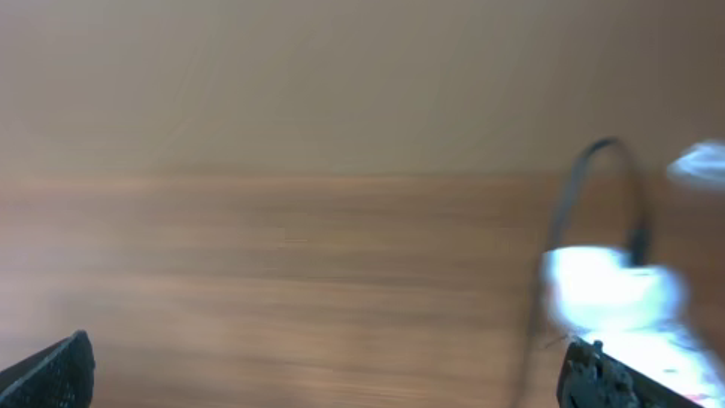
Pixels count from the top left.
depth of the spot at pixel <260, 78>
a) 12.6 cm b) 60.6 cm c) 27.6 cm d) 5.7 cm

b

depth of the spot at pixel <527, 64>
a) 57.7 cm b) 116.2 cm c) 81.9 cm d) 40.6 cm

a

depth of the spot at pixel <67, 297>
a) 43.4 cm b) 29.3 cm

a

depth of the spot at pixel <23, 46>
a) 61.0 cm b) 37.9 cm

a

